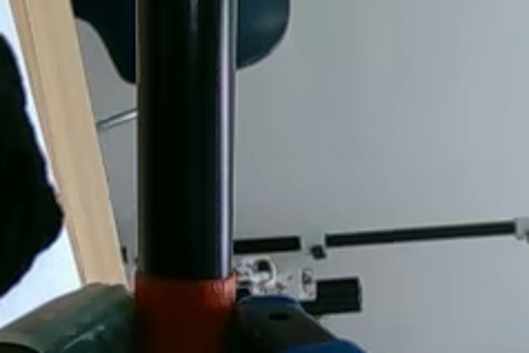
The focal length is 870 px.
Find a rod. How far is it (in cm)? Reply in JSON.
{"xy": [183, 38], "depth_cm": 9.7}
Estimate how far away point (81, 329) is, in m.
0.100
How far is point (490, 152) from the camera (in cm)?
184.6
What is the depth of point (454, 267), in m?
2.059
